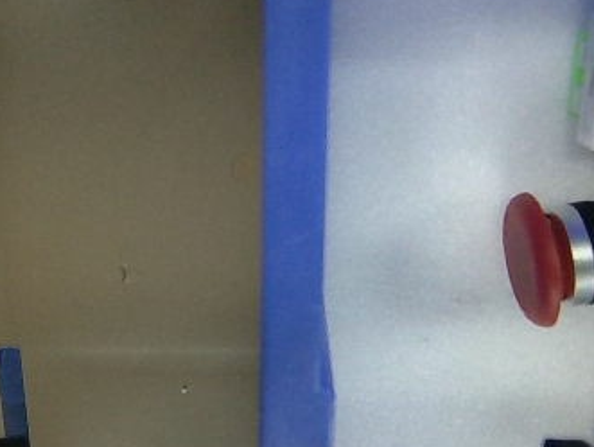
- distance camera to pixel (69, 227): 29 centimeters.
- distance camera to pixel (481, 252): 27 centimeters.
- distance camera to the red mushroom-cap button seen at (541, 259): 23 centimeters.
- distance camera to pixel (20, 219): 29 centimeters.
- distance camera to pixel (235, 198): 29 centimeters.
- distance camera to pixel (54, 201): 29 centimeters.
